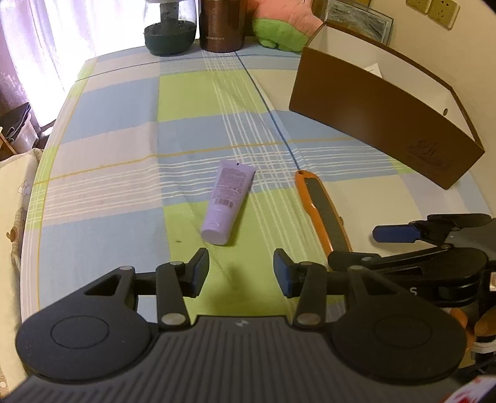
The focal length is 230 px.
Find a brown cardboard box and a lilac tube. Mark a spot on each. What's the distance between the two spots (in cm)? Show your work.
Brown cardboard box: pixel (381, 121), depth ≈ 28.9 cm
Lilac tube: pixel (228, 201), depth ≈ 23.2 cm
Offset across the image ≈ 25.4 cm
Depth offset = 28.9 − 23.2 = 5.7 cm
Total distance = √(offset across the image² + depth offset²) = √(25.4² + 5.7²) = 26.0 cm
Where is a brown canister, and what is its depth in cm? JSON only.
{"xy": [222, 26], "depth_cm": 40.9}
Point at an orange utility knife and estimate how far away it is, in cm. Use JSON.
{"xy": [322, 212], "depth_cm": 24.6}
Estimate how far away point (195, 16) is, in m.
0.41
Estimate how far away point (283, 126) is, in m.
0.34
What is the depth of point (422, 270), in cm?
10.2
